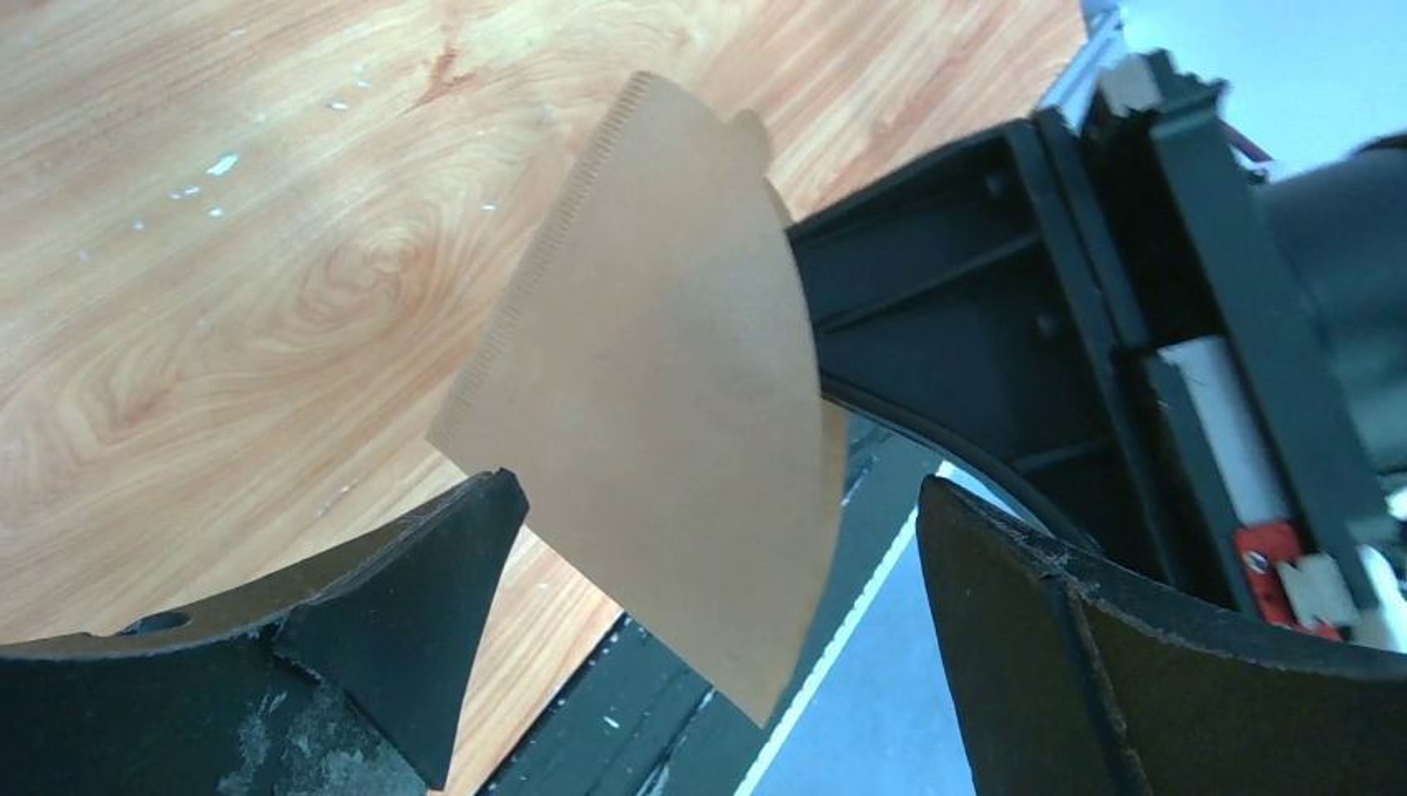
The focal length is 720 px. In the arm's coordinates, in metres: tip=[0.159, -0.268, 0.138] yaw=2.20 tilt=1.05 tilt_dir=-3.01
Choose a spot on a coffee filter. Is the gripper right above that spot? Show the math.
Coffee filter: at (682, 382)
Spot straight below the gripper: (709, 488)
Error right in the image ≈ -0.002 m
Error up in the image ≈ 0.023 m
Image right, in the arm's axes = (cos(yaw), sin(yaw)) = (cos(2.20), sin(2.20)) = (-0.589, 0.808)
Image up, in the arm's axes = (-sin(yaw), cos(yaw)) = (-0.808, -0.589)
Move = error right * image right + error up * image up = -0.002 * (-0.589, 0.808) + 0.023 * (-0.808, -0.589) = (-0.017, -0.015) m
Goal = tip + move = (0.159, -0.268) + (-0.017, -0.015) = (0.142, -0.283) m
Length of the move = sqrt((-0.017)^2 + (-0.015)^2) = 0.023 m
Lined up (within 0.02 m)? 0.023 >= 0.02, so no
